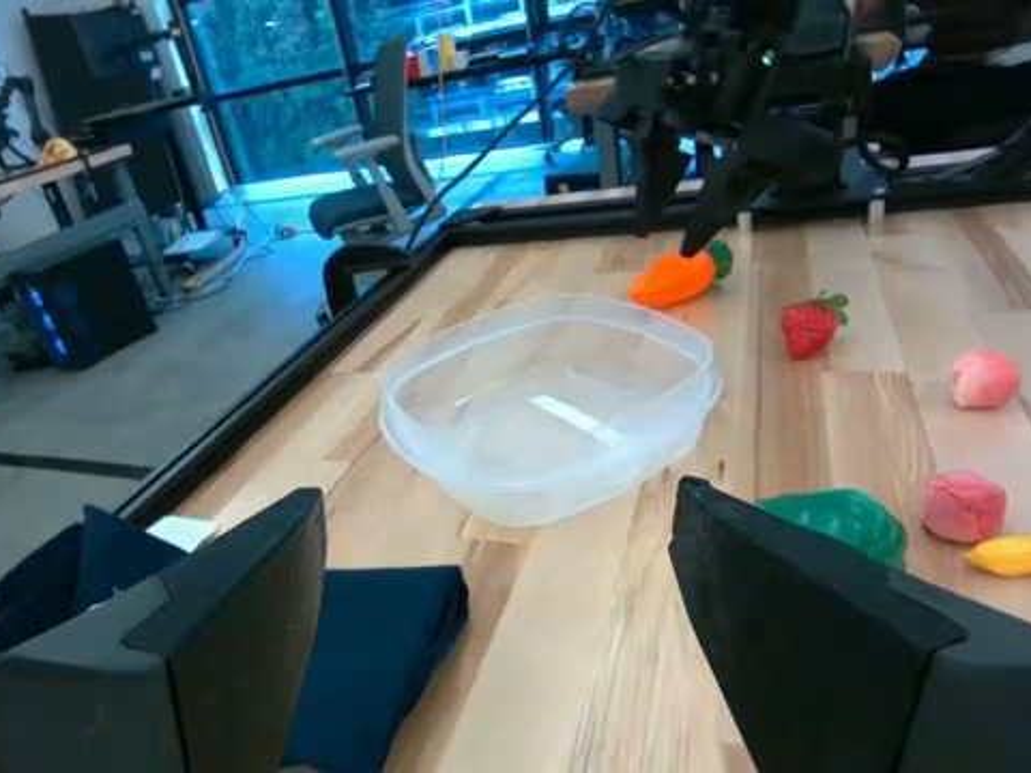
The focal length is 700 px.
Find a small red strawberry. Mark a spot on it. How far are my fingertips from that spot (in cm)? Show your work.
Where the fingertips would meet: pixel (492, 516), depth ≈ 11.0 cm
Small red strawberry: pixel (810, 321), depth ≈ 42.3 cm
Ahead = object depth - fingertip depth = 42.3 - 11.0 = 31.3 cm
Right of the fingertips ≈ 22.4 cm
Down from the fingertips ≈ -6.4 cm
Straight-line distance = sqrt(ahead^2 + right^2 + down^2) = sqrt(31.3^2 + 22.4^2 + (-6.4)^2) = 39.0 cm
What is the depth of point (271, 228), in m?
4.549
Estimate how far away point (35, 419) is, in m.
2.762
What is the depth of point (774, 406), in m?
0.389
